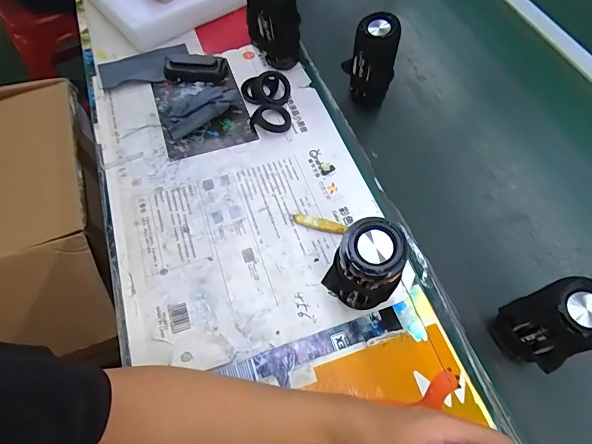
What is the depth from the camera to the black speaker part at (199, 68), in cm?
66.5
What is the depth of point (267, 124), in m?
0.611
